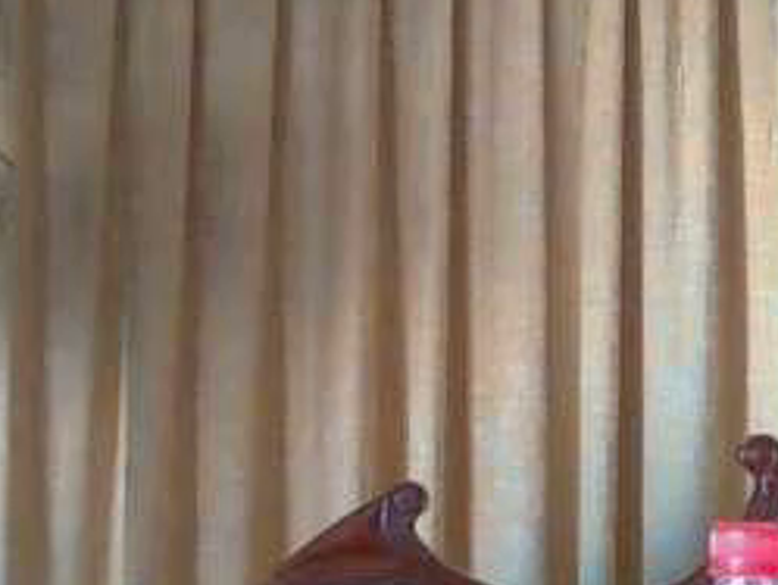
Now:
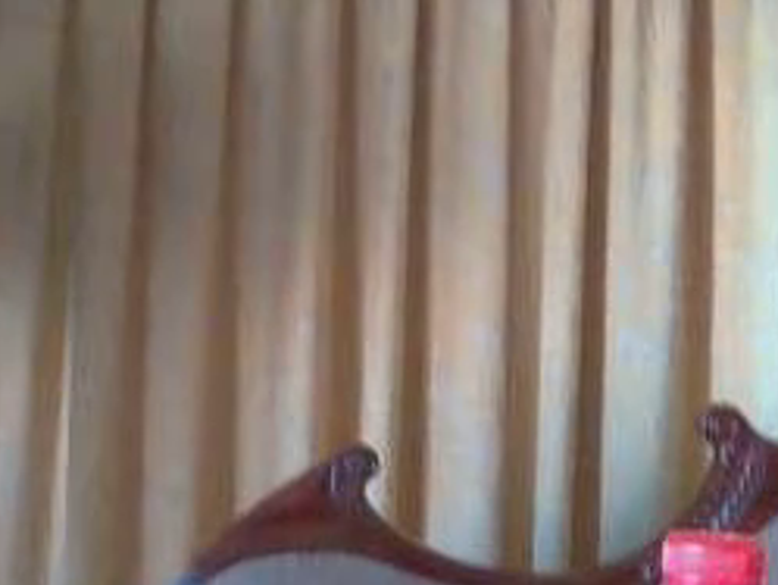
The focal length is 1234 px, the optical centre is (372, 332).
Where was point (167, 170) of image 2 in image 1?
[214, 221]
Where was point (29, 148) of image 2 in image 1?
[82, 203]
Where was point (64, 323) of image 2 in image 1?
[117, 371]
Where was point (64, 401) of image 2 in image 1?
[118, 447]
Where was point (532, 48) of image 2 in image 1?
[565, 95]
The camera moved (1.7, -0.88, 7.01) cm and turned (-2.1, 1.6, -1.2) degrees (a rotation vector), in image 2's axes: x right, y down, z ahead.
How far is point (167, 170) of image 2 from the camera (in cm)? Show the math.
In image 1: (214, 221)
Lens distortion: small
Without the rotation = (214, 221) rotated by (2.1, -1.6, 1.2) degrees = (181, 171)
Shift in x = 181 - 167 = 14 px
Pixels from centre = 181 - 372 = -191 px
Depth = (focal length × move right - pixels from centre × move ahead) / shift = (1234 × 1.7 - (-191) × 7.01) / 14 = (2097.8 - (-1338.91)) / 14 = 3436.71 / 14 = 245.5 cm
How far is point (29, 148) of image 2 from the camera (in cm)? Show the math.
In image 1: (82, 203)
Lens distortion: small
Without the rotation = (82, 203) rotated by (2.1, -1.6, 1.2) degrees = (47, 150)
Shift in x = 47 - 29 = 18 px
Pixels from centre = 47 - 372 = -325 px
Depth = (focal length × move right - pixels from centre × move ahead) / shift = (1234 × 1.7 - (-325) × 7.01) / 18 = (2097.8 - (-2278.25)) / 18 = 4376.05 / 18 = 243.1 cm
